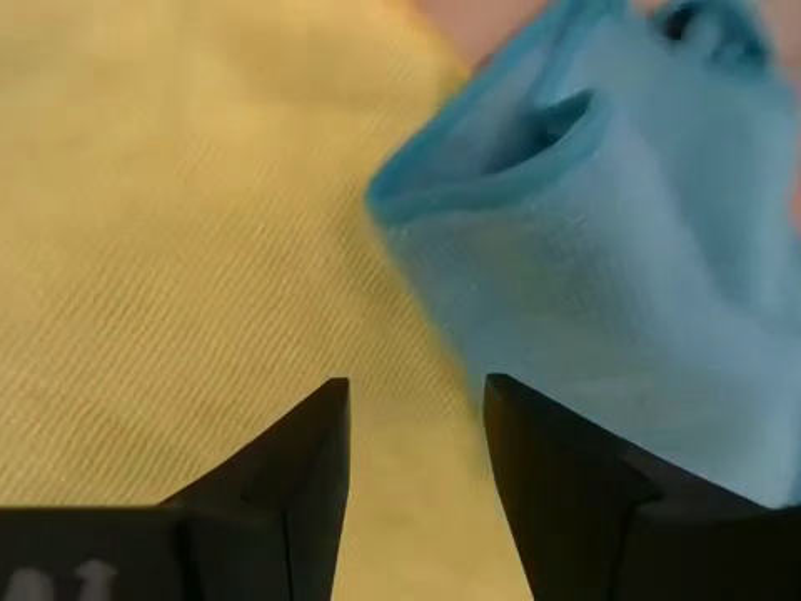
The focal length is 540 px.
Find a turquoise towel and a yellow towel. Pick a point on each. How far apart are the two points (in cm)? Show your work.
Turquoise towel: pixel (621, 281), depth ~ 12.5 cm
Yellow towel: pixel (110, 274), depth ~ 11.8 cm
Gap in the image plane ~ 11.5 cm
Depth gap = 12.5 - 11.8 = 0.7 cm
Straight-line distance = sqrt(gap in the image plane**2 + depth gap**2) = sqrt(11.5**2 + 0.7**2) = 11.5 cm
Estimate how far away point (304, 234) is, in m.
0.135
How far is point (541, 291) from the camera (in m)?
0.129
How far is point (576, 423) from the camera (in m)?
0.081
